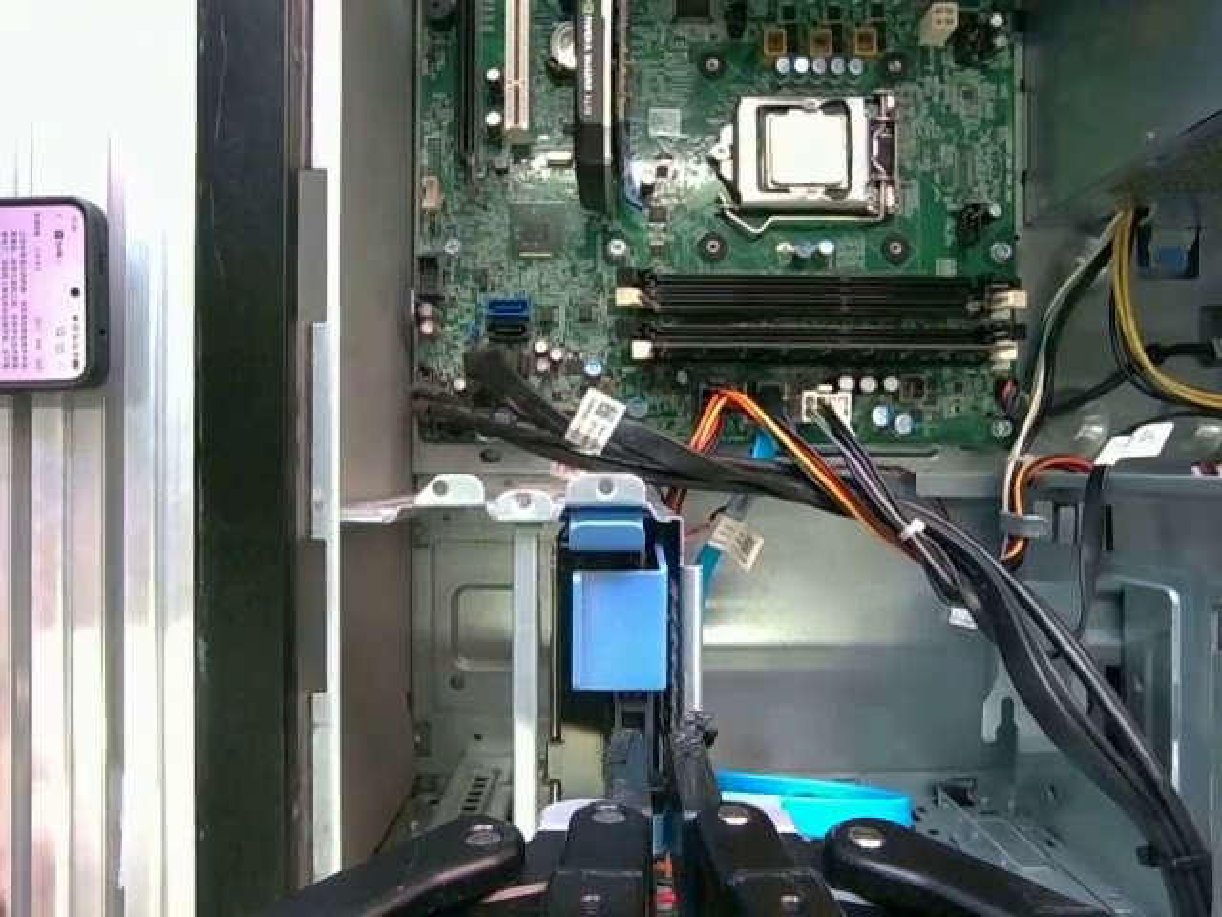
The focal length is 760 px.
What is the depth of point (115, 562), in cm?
32.2
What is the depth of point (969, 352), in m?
0.293
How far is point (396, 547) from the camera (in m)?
0.294
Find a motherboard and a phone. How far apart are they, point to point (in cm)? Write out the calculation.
Motherboard: pixel (684, 199), depth: about 30.9 cm
Phone: pixel (52, 237), depth: about 31.0 cm
Offset across the image: about 26.2 cm
Depth offset = 31.0 - 30.9 = 0.1 cm
Straight-line distance = sqrt(offset across the image^2 + depth offset^2) = sqrt(26.2^2 + 0.1^2) = 26.2 cm
